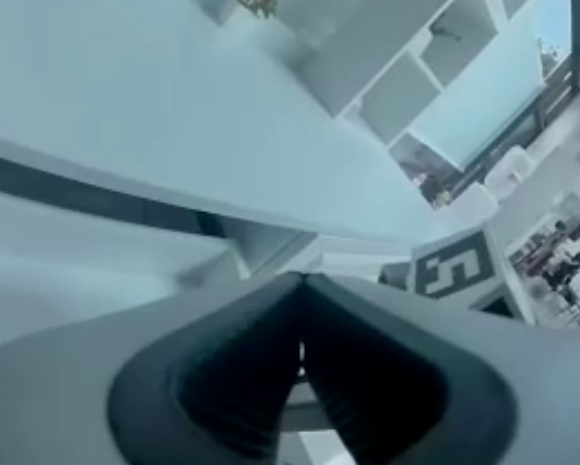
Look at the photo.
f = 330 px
distance camera the spot at (238, 43)
Report lengths in centimetres. A rough figure will do. Digits only. 63
Which one is farther, camera-wise: the spot at (56, 288) or the desk at pixel (94, 83)? spot at (56, 288)
Give me the depth of the spot at (56, 212). Report lengths in centimetres. A rough figure will do. Digits only. 29
closest to cam between the spot at (232, 119) and the spot at (281, 58)? spot at (232, 119)
So how far away from us is the spot at (16, 270) in this picture (centimetres)? A rough figure will do. Digits only. 30
From the camera, how far is the spot at (36, 228) (centimetres)? A rough figure will do. Digits only. 29
